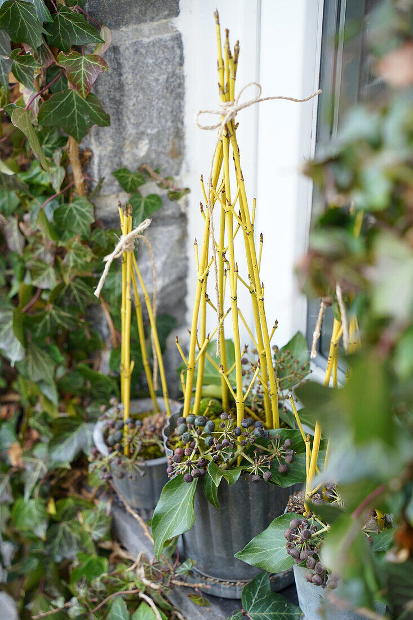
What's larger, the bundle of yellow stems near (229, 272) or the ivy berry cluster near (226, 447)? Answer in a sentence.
For the bundle of yellow stems near (229, 272) versus the ivy berry cluster near (226, 447), the larger object is the bundle of yellow stems.
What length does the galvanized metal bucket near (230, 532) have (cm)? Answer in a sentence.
Measured end to end, the galvanized metal bucket near (230, 532) is approximately 17.9 centimeters.
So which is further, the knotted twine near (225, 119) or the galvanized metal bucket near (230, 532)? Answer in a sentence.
Seen from the camera, of the knotted twine near (225, 119) and the galvanized metal bucket near (230, 532) the further one is the galvanized metal bucket.
